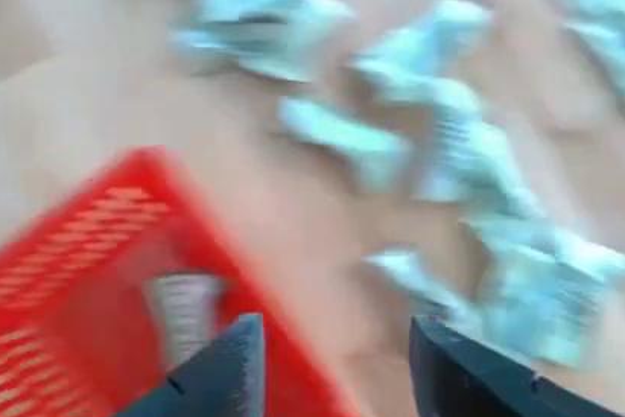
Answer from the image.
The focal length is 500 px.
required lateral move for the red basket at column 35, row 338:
Left.
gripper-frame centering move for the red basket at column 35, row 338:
Left by 12.7 cm and down by 5.8 cm.
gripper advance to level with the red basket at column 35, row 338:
9.5 cm.
